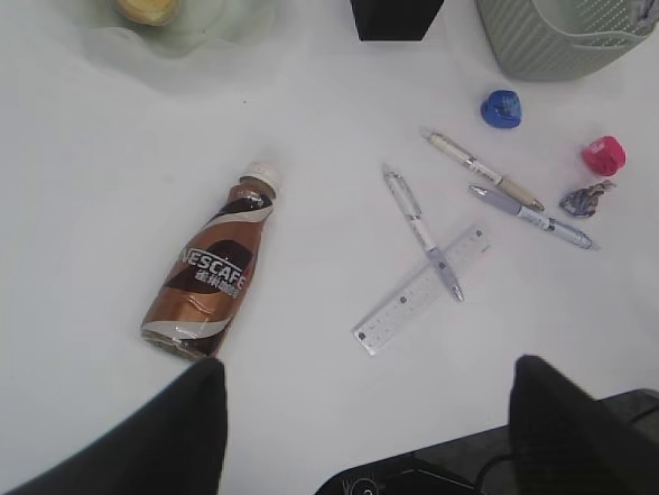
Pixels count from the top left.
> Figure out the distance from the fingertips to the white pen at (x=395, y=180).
16 in
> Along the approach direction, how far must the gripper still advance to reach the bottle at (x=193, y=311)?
10 in
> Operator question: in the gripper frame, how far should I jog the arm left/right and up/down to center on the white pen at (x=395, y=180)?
right: 1 in, then down: 2 in
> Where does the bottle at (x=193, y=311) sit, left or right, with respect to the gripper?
left
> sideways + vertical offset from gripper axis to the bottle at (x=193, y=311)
left: 5 in, then down: 4 in
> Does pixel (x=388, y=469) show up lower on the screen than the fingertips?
yes
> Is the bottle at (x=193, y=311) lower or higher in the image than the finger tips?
higher
